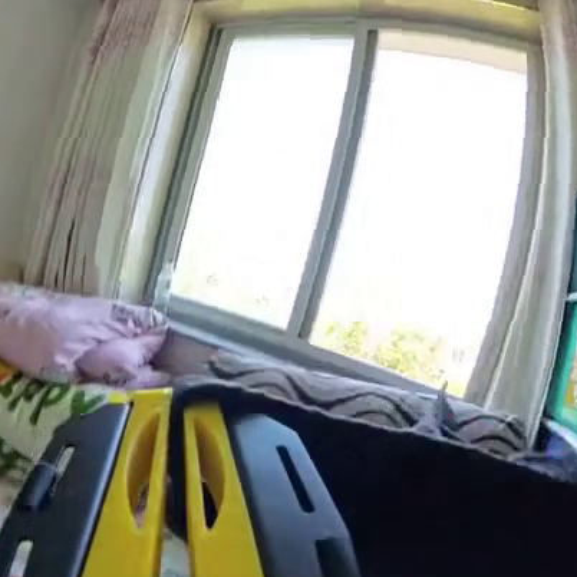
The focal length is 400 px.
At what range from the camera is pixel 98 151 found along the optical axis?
2.053 metres

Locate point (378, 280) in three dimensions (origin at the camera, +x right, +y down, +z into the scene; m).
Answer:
(0.417, -0.044, 1.905)

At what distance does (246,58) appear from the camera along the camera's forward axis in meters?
2.231

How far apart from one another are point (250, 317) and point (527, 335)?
51.04 inches

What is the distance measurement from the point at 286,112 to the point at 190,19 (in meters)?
0.836

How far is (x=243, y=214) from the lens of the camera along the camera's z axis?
7.121 feet

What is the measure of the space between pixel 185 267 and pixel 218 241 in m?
0.251

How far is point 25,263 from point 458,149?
2513mm

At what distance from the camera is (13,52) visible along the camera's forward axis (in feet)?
6.693

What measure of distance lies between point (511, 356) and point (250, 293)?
4.190 feet

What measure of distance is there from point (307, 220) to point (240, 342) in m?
0.690

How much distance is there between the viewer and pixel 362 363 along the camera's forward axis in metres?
1.790

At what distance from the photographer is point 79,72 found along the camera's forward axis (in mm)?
2148

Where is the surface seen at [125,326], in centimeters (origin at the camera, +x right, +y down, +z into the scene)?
(-69.1, 14.9, 162.5)

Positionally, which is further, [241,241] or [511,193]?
[241,241]

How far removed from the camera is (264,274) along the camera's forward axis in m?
2.103

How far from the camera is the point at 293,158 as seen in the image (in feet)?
6.831

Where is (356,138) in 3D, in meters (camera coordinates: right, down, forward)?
(0.347, -0.721, 1.939)

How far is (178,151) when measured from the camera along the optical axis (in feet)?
7.512

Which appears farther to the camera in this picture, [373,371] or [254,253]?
[254,253]

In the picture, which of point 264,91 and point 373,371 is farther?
point 264,91
